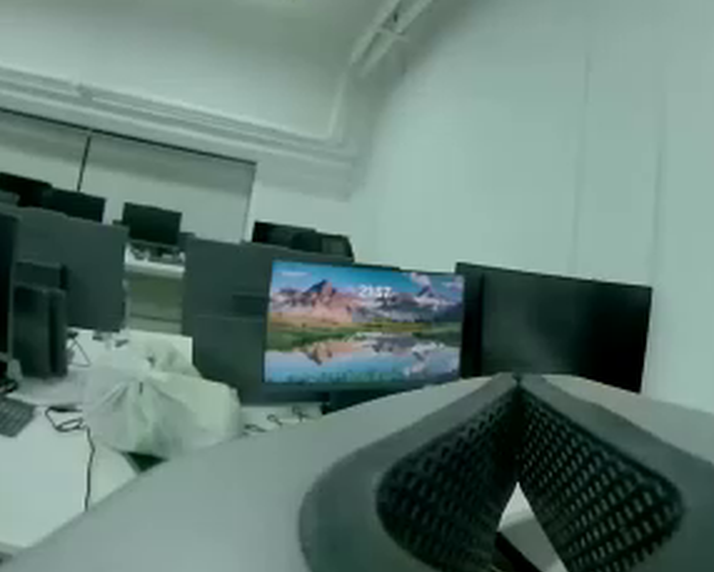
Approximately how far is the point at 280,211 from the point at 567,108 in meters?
3.300

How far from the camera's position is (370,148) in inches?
149.96

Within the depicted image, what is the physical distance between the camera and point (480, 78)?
1.755 meters

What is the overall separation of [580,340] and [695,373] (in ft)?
1.020

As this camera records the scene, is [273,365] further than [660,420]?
Yes

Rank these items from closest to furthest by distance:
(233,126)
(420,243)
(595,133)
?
(595,133) → (420,243) → (233,126)

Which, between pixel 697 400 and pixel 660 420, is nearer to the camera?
pixel 660 420

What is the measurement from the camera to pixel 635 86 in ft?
2.602

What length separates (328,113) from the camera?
3.563m

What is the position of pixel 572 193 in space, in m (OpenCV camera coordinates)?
(0.700, -0.291, 1.078)

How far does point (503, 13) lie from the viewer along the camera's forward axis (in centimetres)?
157.0

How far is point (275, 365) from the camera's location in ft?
3.308

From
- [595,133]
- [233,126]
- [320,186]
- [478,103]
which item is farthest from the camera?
[320,186]

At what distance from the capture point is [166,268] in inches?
132.52

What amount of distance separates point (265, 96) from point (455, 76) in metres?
2.053

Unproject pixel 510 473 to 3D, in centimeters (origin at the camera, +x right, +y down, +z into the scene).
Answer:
(4.1, 5.8, 10.6)

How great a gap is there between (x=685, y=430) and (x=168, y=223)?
3.931 metres

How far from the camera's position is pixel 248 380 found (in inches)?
45.02

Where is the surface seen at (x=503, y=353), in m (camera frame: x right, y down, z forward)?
(0.423, 0.219, 1.104)

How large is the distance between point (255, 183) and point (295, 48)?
1388 mm

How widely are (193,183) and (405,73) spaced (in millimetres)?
2385

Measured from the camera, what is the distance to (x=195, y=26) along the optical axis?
313.7cm

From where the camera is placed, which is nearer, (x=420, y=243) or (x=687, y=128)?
(x=687, y=128)
